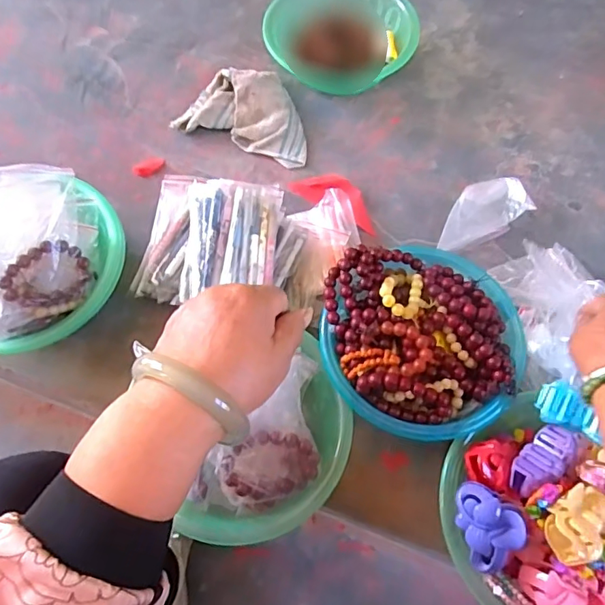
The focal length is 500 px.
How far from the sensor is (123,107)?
794mm

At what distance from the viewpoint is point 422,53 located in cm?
85.0

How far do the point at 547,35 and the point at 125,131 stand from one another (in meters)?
0.738

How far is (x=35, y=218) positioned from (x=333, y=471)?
0.420 meters

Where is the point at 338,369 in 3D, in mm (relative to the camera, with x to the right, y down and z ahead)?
(39, 73, 549)

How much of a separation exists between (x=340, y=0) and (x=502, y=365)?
0.633 meters

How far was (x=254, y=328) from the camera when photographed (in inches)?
11.38

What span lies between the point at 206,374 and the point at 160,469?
0.052 m

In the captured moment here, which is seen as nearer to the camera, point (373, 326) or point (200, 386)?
point (200, 386)

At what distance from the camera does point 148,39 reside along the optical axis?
0.840 m

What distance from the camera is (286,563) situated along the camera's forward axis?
0.705 meters

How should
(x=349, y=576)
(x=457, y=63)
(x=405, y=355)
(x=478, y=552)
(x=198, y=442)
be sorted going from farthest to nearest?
(x=457, y=63) → (x=349, y=576) → (x=405, y=355) → (x=478, y=552) → (x=198, y=442)

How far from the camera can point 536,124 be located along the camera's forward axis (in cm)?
79.7

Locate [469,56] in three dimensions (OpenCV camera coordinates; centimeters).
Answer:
(28.3, -41.7, 85.4)

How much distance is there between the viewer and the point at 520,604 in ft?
1.566

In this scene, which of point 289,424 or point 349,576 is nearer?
point 289,424

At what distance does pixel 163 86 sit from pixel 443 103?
449mm

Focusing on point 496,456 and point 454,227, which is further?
point 454,227

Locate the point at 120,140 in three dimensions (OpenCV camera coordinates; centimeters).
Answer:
(-27.7, -24.8, 76.9)

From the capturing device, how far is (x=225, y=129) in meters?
0.766

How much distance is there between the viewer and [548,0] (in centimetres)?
92.4

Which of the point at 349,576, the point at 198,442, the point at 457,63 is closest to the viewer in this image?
the point at 198,442

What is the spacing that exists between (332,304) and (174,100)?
466 millimetres
